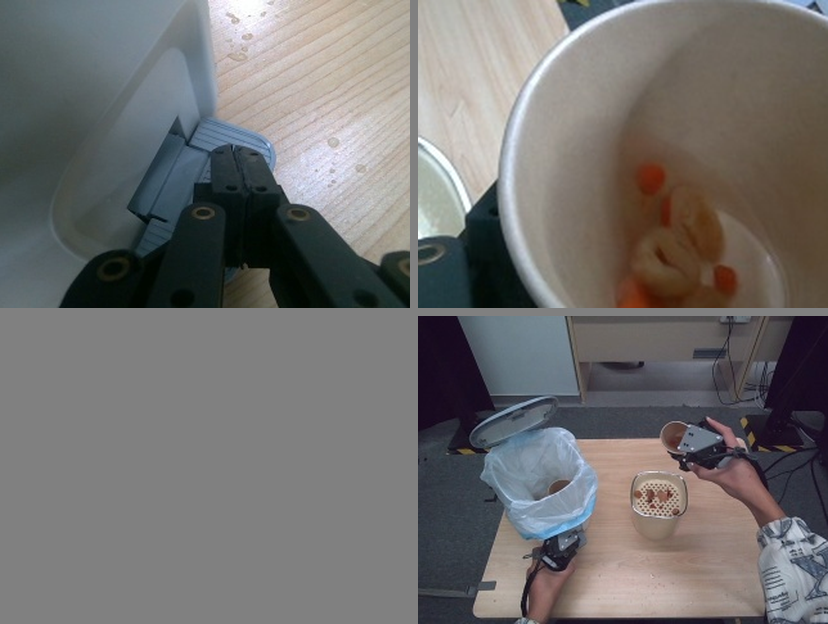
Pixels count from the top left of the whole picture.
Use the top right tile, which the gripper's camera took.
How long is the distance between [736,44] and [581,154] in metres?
0.043

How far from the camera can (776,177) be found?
0.114 m

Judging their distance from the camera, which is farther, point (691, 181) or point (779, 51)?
point (691, 181)

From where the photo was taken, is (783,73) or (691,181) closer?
(783,73)

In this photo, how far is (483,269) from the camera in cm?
7.6

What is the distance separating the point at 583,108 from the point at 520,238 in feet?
0.116

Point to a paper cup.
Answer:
(721, 189)

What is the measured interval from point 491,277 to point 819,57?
7.6cm

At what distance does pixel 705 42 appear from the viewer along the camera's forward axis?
0.094 metres

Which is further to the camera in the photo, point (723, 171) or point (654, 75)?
point (723, 171)

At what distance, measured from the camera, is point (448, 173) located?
0.729ft

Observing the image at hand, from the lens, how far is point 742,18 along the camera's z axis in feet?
0.291

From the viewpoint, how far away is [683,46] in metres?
0.095

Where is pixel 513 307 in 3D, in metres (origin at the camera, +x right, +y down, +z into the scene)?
(-0.019, 0.027, 0.078)

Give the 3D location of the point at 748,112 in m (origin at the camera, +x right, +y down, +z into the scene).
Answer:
(0.033, -0.011, 0.107)

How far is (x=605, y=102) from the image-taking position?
3.77 inches

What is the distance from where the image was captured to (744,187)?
127 mm

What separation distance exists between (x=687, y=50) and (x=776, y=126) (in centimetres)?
3.0
